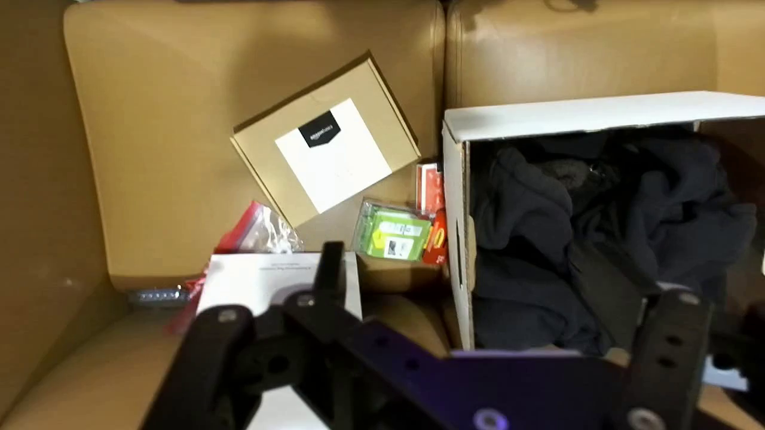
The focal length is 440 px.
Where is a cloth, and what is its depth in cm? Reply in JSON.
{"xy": [649, 200], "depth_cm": 45.0}
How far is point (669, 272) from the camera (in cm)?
46.6
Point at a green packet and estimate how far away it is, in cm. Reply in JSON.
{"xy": [394, 226], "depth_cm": 69.9}
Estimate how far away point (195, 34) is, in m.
0.639
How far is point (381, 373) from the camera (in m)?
0.082
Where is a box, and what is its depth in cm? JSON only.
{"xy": [330, 141], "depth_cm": 64.7}
